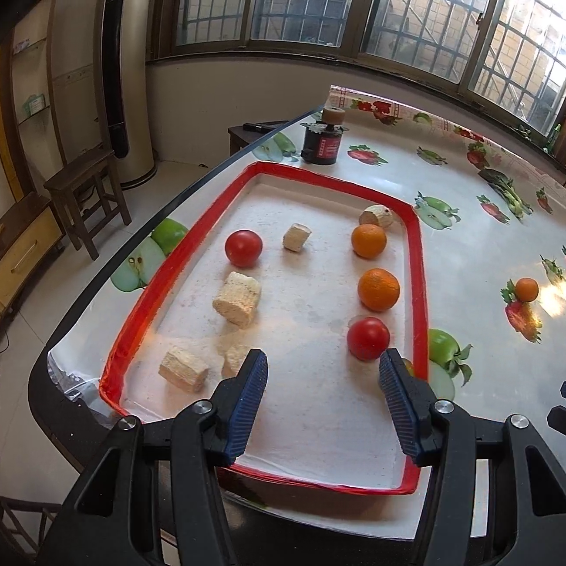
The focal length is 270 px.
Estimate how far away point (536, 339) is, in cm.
24.7
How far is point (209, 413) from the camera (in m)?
0.07
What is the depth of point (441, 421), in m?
0.07
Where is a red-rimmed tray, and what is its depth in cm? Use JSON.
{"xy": [417, 278], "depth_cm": 23.9}
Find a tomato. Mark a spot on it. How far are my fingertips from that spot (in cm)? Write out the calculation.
Where the fingertips would meet: at (321, 355), depth ≈ 13.1 cm
Tomato: at (368, 338), depth ≈ 17.9 cm
Forward = object depth - fingertip depth = 17.9 - 13.1 = 4.8 cm
Right of the fingertips ≈ 3.1 cm
Down from the fingertips ≈ 0.1 cm
Straight-line distance = √(forward² + right² + down²) = √(4.8² + 3.1² + 0.1²) = 5.7 cm
